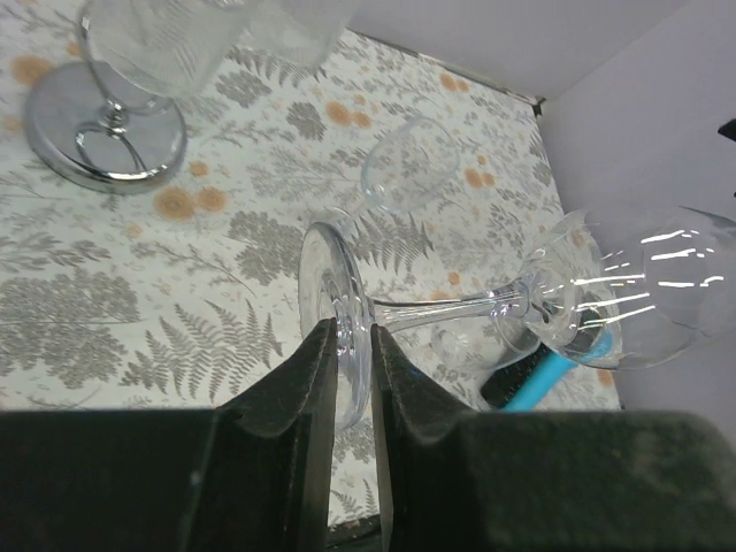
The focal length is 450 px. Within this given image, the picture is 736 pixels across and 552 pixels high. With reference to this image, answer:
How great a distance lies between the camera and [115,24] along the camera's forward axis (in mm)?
222

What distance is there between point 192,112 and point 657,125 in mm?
791

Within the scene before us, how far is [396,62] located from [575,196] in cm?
46.0

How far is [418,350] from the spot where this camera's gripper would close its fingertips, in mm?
444

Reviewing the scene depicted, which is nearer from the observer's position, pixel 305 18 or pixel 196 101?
pixel 305 18

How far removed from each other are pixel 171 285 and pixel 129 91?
208mm

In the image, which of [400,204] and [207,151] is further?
[400,204]

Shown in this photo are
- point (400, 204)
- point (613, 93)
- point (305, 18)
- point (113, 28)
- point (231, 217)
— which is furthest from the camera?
point (613, 93)

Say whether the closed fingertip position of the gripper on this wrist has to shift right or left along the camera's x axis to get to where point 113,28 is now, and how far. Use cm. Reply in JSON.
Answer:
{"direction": "left", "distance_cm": 12.2}

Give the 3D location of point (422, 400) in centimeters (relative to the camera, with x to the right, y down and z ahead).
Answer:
(1.2, 2.2, 8.4)

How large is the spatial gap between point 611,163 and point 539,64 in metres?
0.246

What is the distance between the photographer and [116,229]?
0.436 m

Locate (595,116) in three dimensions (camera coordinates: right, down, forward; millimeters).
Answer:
(482, -334, 913)

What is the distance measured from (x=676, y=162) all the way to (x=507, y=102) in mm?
327

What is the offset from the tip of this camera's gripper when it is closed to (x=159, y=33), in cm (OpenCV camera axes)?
(-9.7, -13.9, 7.1)

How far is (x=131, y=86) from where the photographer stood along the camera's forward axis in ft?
1.532

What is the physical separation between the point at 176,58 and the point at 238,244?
0.278 meters

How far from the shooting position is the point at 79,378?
379 millimetres

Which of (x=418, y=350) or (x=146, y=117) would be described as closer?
(x=146, y=117)

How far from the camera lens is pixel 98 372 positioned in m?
0.388

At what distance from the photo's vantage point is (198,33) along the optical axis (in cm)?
22.2

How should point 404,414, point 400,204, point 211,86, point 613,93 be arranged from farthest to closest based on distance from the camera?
1. point 613,93
2. point 400,204
3. point 211,86
4. point 404,414

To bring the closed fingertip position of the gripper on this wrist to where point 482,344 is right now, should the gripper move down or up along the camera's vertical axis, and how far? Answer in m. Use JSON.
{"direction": "down", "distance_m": 0.074}

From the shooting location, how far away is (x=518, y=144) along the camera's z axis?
2.906 feet

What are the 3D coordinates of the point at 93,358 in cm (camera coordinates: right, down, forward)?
(-23.1, 6.8, 39.0)

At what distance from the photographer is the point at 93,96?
0.437 metres

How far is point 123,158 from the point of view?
0.441m
